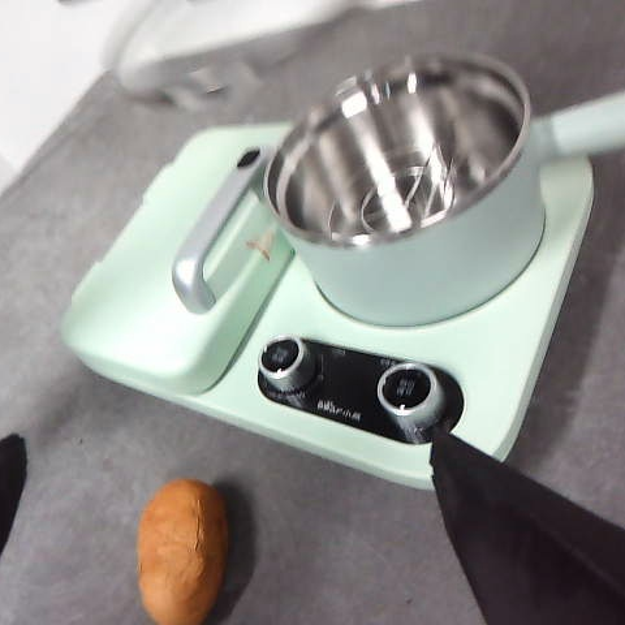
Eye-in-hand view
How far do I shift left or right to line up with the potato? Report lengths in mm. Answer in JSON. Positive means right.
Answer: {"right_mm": -28}
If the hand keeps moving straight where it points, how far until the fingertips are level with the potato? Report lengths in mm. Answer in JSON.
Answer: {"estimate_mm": 191}
